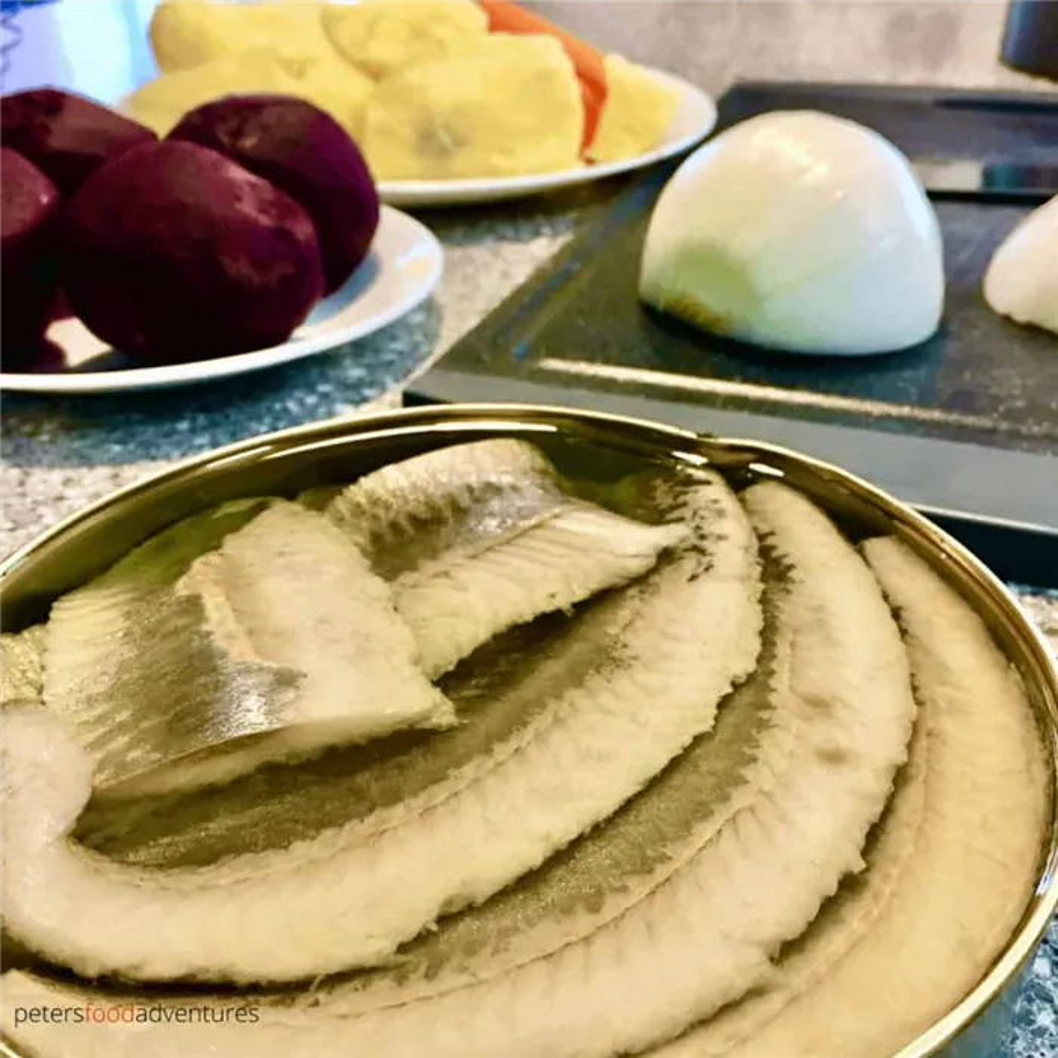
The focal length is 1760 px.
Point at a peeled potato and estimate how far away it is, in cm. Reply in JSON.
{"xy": [478, 114], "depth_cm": 58.1}
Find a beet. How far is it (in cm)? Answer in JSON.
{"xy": [186, 257], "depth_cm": 43.0}
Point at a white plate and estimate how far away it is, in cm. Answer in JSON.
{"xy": [517, 188], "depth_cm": 57.8}
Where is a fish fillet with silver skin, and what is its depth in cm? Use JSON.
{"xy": [235, 655], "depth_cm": 32.5}
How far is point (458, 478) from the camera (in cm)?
37.0
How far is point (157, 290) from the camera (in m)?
0.435
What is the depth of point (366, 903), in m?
0.293
